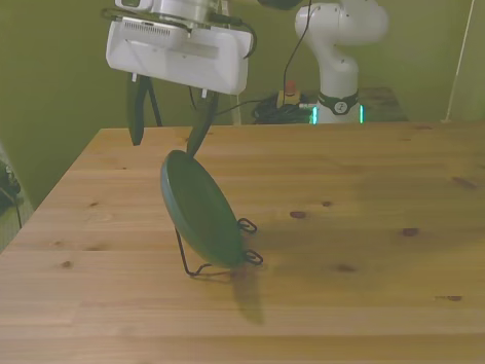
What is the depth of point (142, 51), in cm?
53.0
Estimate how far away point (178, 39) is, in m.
0.515
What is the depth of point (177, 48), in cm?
51.5
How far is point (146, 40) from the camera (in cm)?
52.9
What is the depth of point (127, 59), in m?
0.538
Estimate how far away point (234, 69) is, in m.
0.496
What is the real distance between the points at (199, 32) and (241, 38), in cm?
5.4
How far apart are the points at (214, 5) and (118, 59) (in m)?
0.151
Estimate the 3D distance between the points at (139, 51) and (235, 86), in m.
0.144
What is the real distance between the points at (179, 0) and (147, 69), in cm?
10.4
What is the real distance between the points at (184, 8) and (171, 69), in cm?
8.0
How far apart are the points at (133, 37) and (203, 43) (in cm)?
10.6
